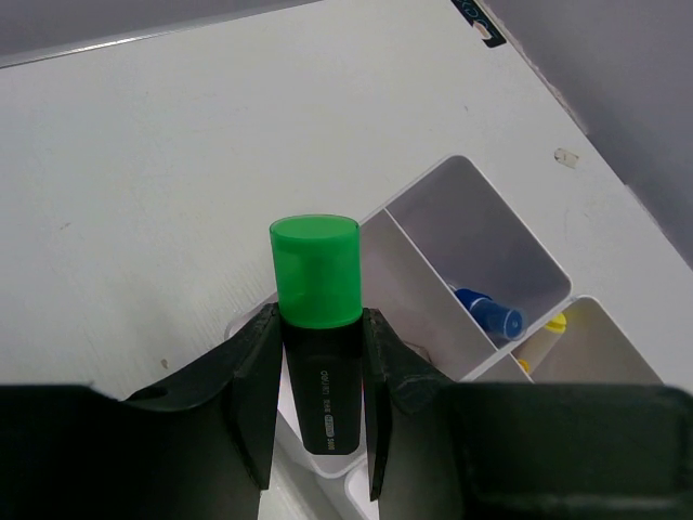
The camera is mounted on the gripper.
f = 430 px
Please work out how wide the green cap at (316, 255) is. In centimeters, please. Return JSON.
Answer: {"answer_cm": 2.5}
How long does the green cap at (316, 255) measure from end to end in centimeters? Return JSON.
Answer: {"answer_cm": 3.6}
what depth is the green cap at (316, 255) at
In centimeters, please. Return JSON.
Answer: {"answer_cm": 11.9}
